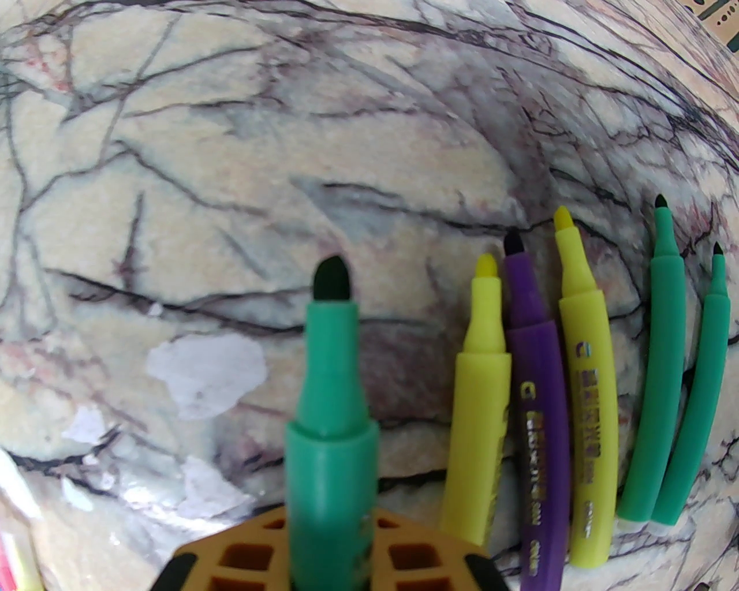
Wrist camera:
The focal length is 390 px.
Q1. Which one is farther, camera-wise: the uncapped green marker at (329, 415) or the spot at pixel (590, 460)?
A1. The spot at pixel (590, 460).

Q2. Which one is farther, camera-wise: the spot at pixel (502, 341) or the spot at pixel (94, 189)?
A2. The spot at pixel (94, 189).

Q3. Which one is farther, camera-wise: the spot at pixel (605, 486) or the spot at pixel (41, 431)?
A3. The spot at pixel (41, 431).

